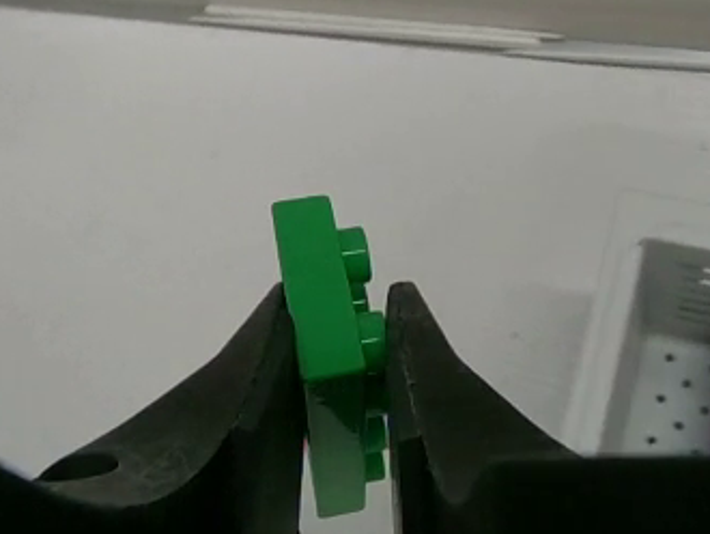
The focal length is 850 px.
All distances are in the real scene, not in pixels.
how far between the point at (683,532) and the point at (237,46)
501 mm
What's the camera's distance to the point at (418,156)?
443 mm
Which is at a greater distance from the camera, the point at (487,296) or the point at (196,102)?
the point at (196,102)
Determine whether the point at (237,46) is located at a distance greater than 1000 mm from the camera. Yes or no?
no
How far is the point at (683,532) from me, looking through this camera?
33 mm
